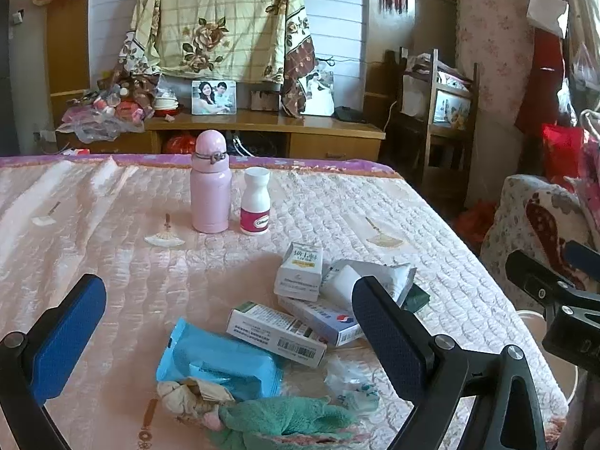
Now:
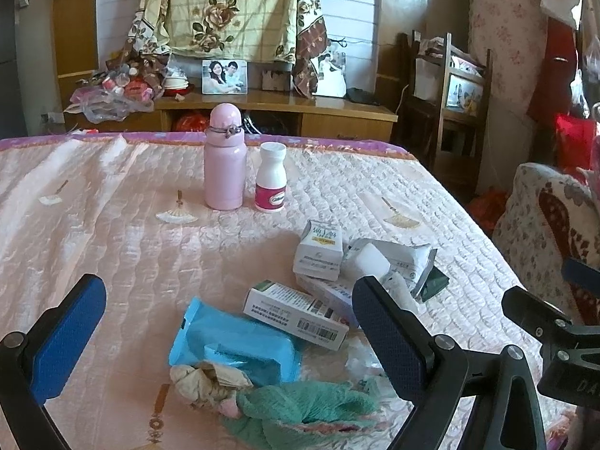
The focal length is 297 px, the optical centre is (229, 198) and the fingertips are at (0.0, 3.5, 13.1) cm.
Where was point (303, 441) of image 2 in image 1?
out of view
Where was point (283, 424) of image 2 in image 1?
[262, 436]
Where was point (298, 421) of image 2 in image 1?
[277, 433]
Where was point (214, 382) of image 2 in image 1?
[198, 397]
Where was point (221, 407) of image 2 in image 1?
[205, 420]
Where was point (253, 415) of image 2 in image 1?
[234, 427]
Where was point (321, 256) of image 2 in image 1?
[300, 279]
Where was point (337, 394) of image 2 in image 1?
[314, 408]
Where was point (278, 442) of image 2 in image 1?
out of view
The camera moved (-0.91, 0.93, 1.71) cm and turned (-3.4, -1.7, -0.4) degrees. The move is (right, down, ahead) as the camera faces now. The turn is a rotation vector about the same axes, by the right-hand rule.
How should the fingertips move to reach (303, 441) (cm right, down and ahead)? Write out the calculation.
In image 1: out of view, so can't triangulate
Estimated depth ≈ 14.7 cm
Right of the camera ≈ 5.1 cm
Down from the camera ≈ 16.6 cm
Offset = (right, down, depth) − fingertips = (5.1, 16.6, 14.7) − (0.0, 3.5, 13.1) = (5.1, 13.1, 1.6) cm
Between the fingers? no
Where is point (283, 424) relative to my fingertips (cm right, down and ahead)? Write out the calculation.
In image 1: (262, 436)
Lens distortion: too large to triangulate
Estimated depth ≈ 15.7 cm
Right of the camera ≈ 3.7 cm
Down from the camera ≈ 15.5 cm
Offset = (right, down, depth) − fingertips = (3.7, 15.5, 15.7) − (0.0, 3.5, 13.1) = (3.7, 12.0, 2.6) cm
Between the fingers? no
